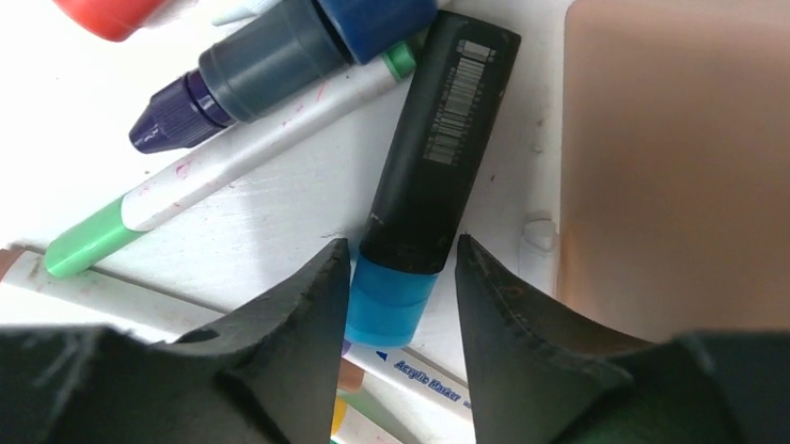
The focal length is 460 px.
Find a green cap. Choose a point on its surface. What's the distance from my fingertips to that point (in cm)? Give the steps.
Where the fingertips would meet: pixel (402, 247), depth ~ 14.9 cm
Green cap: pixel (98, 236), depth ~ 13.5 cm
Ahead = object depth - fingertip depth = 13.5 - 14.9 = -1.4 cm
Right of the fingertips ~ -8.9 cm
Down from the fingertips ~ -0.5 cm
Distance = sqrt(ahead**2 + right**2 + down**2) = sqrt((-1.4)**2 + (-8.9)**2 + (-0.5)**2) = 9.0 cm
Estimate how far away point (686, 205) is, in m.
0.09
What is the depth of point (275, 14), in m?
0.11
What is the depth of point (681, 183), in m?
0.09
